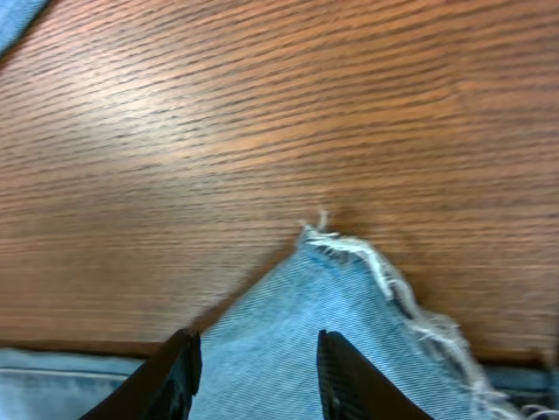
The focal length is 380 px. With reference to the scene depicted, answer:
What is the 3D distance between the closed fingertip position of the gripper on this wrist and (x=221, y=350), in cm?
6.8

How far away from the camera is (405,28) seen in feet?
0.36

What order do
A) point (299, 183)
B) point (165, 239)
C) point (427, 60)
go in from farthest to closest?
1. point (165, 239)
2. point (299, 183)
3. point (427, 60)

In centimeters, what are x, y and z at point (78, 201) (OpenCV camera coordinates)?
(-8.9, -0.4, 16.2)

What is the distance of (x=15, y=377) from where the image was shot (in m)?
0.21

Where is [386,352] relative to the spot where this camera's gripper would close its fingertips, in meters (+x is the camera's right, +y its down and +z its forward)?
(0.042, 0.015, 0.038)

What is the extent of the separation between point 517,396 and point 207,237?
0.12 metres

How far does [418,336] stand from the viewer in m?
0.13

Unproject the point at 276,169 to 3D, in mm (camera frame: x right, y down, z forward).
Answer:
(-1, -14, 131)

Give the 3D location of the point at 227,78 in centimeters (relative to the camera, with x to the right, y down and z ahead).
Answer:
(-1.8, -4.5, 12.8)

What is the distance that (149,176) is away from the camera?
14.8 cm

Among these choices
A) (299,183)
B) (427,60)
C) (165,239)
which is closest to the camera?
(427,60)

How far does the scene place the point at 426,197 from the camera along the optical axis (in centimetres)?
11.9

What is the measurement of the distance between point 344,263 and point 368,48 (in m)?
0.07

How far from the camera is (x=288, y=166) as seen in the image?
13.0cm

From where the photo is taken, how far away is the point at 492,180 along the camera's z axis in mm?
113

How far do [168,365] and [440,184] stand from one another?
0.09 meters

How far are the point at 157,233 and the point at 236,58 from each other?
2.99 inches

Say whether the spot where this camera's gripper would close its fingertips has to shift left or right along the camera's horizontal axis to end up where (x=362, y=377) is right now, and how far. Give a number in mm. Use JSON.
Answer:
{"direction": "right", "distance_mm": 20}

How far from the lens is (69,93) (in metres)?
0.15

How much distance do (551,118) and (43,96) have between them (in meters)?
0.18

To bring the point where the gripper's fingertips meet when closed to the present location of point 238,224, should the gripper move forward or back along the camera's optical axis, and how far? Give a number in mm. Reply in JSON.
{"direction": "forward", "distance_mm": 47}

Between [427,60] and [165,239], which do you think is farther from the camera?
[165,239]

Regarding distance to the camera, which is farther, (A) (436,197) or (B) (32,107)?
(B) (32,107)

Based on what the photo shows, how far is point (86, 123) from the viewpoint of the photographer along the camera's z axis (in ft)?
0.49

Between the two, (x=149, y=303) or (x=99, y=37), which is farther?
(x=149, y=303)
